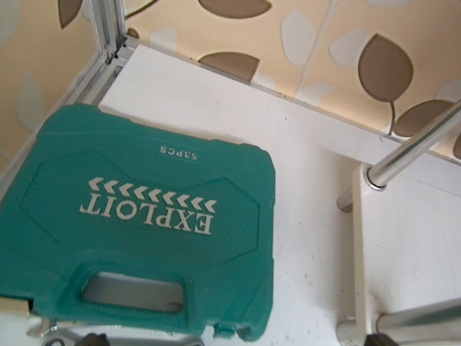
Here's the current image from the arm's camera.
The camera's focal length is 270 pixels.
1. i need the depth for the green tool case
Somewhere near 24.8 centimetres.
2. Before I do anything, I need to know how wide the green tool case is.
Just about 23.4 centimetres.
